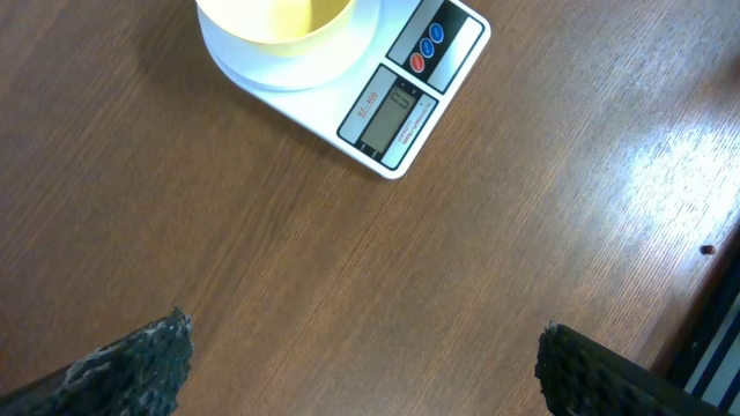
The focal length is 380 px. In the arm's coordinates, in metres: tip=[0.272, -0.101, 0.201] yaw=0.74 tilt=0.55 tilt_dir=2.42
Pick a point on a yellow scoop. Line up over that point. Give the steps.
Yellow scoop: at (286, 27)
Going straight down, the gripper lands at: (385, 274)
Gap right in the picture ≈ -0.068 m
Gap up in the picture ≈ 0.170 m
Picture right, in the arm's axes = (cos(yaw), sin(yaw)) = (cos(0.74), sin(0.74)) = (0.738, 0.674)
Picture up, in the arm's axes = (-sin(yaw), cos(yaw)) = (-0.674, 0.738)
Move = gap right × picture right + gap up × picture up = -0.068 × (0.738, 0.674) + 0.170 × (-0.674, 0.738) = (-0.165, 0.080) m
New position = tip + move = (0.272, -0.101) + (-0.165, 0.080) = (0.107, -0.021) m
Distance to move = √((-0.165)² + 0.080²) = 0.183 m
Lined up before the move (within 0.02 m)? 0.183 ≥ 0.02, so no
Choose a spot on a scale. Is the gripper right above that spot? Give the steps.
Scale: at (365, 90)
Going straight down, the gripper lands at: (385, 274)
Gap right in the picture ≈ -0.016 m
Gap up in the picture ≈ 0.144 m
Picture right, in the arm's axes = (cos(yaw), sin(yaw)) = (cos(0.74), sin(0.74)) = (0.738, 0.674)
Picture up, in the arm's axes = (-sin(yaw), cos(yaw)) = (-0.674, 0.738)
Move = gap right × picture right + gap up × picture up = -0.016 × (0.738, 0.674) + 0.144 × (-0.674, 0.738) = (-0.109, 0.095) m
New position = tip + move = (0.272, -0.101) + (-0.109, 0.095) = (0.163, -0.006) m
Distance to move = √((-0.109)² + 0.095²) = 0.145 m
Lined up (within 0.02 m)? 0.145 ≥ 0.02, so no
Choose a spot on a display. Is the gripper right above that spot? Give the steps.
Display: at (399, 104)
Going straight down, the gripper lands at: (385, 274)
Gap right in the picture ≈ 0.010 m
Gap up in the picture ≈ 0.134 m
Picture right, in the arm's axes = (cos(yaw), sin(yaw)) = (cos(0.74), sin(0.74)) = (0.738, 0.674)
Picture up, in the arm's axes = (-sin(yaw), cos(yaw)) = (-0.674, 0.738)
Move = gap right × picture right + gap up × picture up = 0.010 × (0.738, 0.674) + 0.134 × (-0.674, 0.738) = (-0.083, 0.106) m
New position = tip + move = (0.272, -0.101) + (-0.083, 0.106) = (0.189, 0.005) m
Distance to move = √((-0.083)² + 0.106²) = 0.135 m
Lined up (within 0.02 m)? 0.135 ≥ 0.02, so no
